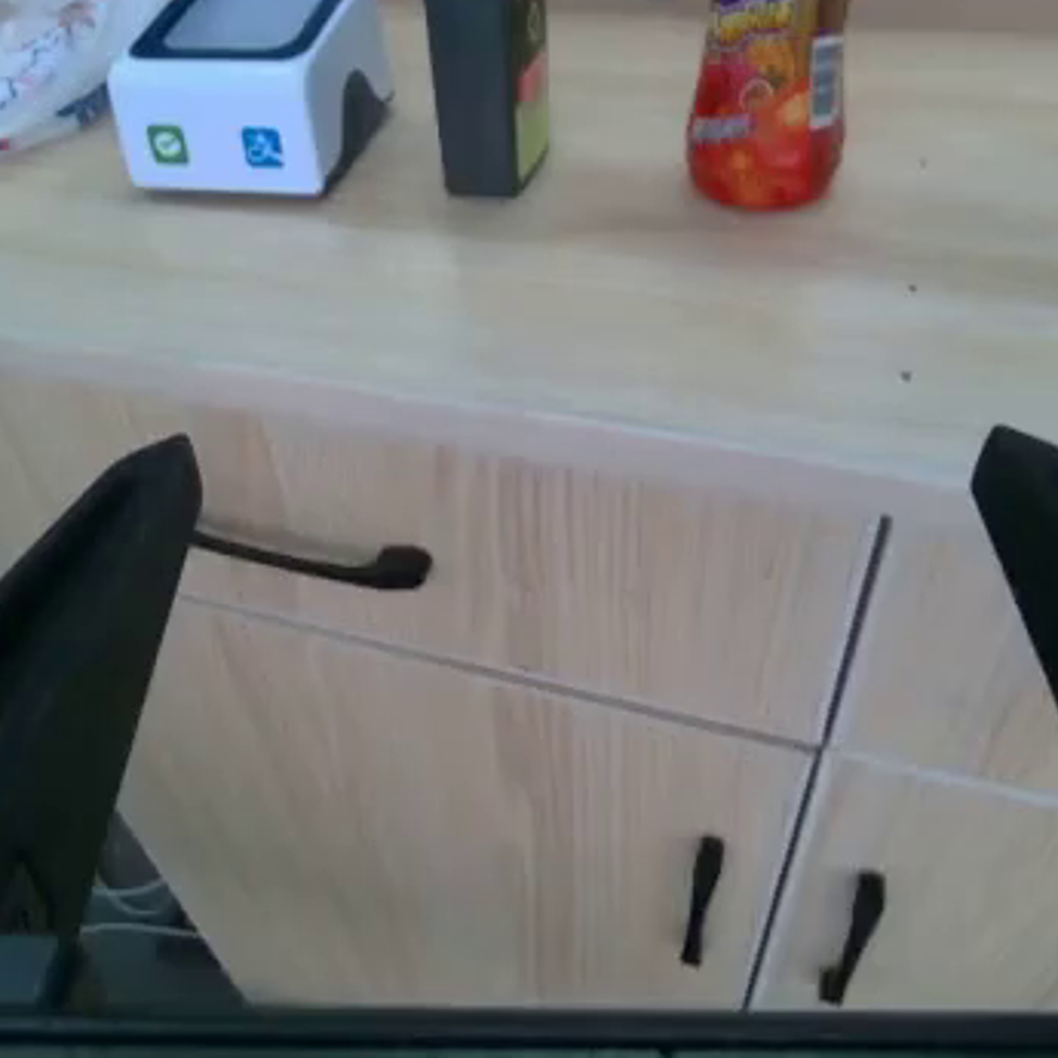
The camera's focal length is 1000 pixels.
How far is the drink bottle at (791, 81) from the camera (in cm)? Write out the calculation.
Real span ≈ 5.6 cm
Opposite edges: (701, 75), (845, 86)
Span in pixels = √((845 − 701)² + (86 − 75)²) = 144 px
Depth = focal length × real span ÷ span in pixels = 1000 × 5.6 ÷ 144 = 38.9 cm
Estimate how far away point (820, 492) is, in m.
0.31
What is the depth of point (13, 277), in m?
0.43
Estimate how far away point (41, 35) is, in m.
0.63
